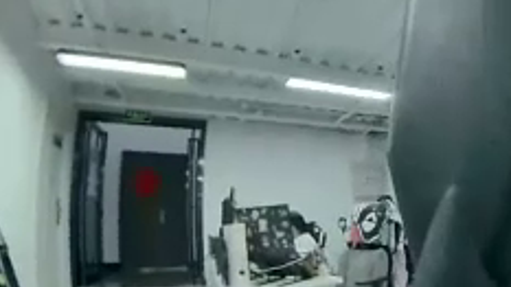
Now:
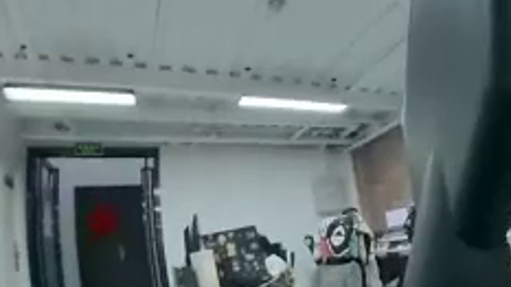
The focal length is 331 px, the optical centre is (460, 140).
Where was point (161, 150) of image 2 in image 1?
[208, 122]
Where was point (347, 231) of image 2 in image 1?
[379, 218]
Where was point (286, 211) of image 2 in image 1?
[323, 191]
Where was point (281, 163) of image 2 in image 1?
[323, 145]
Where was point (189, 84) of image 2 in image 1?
[239, 62]
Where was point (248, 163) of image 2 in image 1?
[291, 142]
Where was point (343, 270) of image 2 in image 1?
[371, 256]
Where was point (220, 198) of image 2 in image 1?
[261, 173]
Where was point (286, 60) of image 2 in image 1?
[334, 45]
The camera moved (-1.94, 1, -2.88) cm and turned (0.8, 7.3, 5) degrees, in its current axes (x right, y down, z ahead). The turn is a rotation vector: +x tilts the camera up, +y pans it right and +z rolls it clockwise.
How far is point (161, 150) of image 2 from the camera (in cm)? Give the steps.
Match in image 1: (208, 122)
Lens distortion: too large to triangulate
Estimated depth ≈ 394.8 cm
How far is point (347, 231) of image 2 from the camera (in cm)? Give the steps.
Match in image 1: (379, 218)
Lens distortion: small
Corrected for the turn = (379, 218) rotated by (-0.8, -7.3, -5) degrees = (340, 235)
Shift in x = 340 − 347 = -7 px, too small to triangulate
Estimated depth ≈ 231.7 cm
